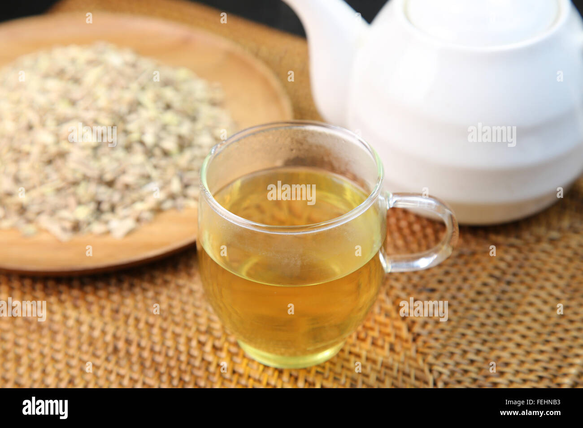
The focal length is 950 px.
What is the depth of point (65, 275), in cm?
44.3
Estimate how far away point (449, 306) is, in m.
0.438
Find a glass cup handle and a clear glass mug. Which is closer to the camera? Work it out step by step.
Glass cup handle: pixel (432, 252), depth ≈ 38.7 cm
Clear glass mug: pixel (293, 253), depth ≈ 34.8 cm
Compare the depths: 34.8 < 38.7
Closer: clear glass mug
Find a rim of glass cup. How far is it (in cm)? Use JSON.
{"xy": [291, 228], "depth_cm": 33.9}
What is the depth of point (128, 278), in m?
0.457
